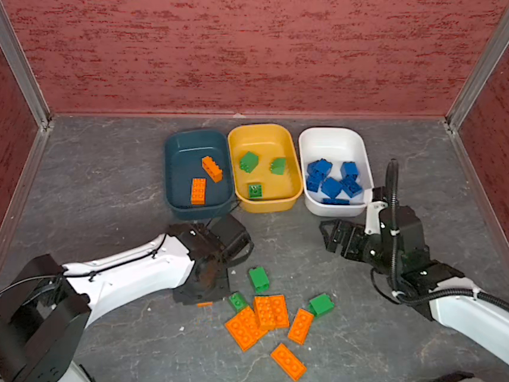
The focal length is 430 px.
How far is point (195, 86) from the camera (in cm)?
118.8
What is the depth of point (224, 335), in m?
0.858
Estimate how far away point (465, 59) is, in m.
1.117
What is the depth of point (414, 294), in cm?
64.4
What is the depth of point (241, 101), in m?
1.232
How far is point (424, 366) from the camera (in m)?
0.826
